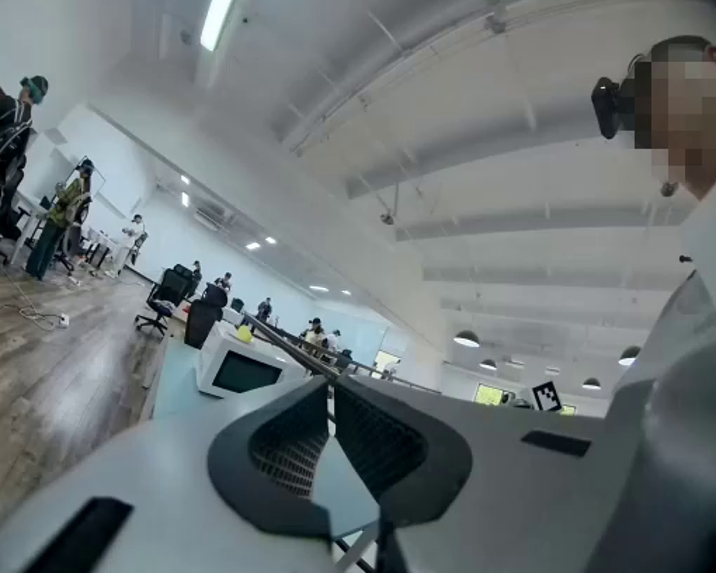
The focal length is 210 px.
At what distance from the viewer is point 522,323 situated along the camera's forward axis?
15.857 ft

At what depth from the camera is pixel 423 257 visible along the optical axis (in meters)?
4.699

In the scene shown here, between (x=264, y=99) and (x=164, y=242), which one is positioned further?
(x=164, y=242)

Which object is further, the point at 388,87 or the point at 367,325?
the point at 367,325

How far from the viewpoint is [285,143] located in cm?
250.4

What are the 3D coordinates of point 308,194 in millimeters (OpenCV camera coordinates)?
(-735, -1403, 2976)

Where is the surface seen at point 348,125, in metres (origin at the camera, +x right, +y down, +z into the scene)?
(-0.061, -1.985, 2.222)

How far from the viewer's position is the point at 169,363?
2.249ft

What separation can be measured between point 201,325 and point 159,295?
7.482 feet

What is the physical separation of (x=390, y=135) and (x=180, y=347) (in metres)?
2.953

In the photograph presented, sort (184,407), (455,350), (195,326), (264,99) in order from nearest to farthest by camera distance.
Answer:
(184,407) → (195,326) → (264,99) → (455,350)

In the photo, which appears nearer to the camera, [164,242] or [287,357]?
[287,357]

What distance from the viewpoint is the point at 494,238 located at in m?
3.308

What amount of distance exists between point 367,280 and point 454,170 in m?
2.341

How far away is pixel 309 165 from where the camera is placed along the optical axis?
2.904m

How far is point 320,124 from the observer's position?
205.6 cm

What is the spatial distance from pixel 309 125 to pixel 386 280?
3131 mm

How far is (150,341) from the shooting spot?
1.957 metres

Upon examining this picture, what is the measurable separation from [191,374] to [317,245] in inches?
106.24

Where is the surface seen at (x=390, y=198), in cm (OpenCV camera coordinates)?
(54.8, -139.1, 323.0)

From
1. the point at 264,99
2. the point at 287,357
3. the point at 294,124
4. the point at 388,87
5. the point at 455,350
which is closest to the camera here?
the point at 287,357

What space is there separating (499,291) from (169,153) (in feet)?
20.394

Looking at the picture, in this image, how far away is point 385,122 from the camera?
2119 millimetres
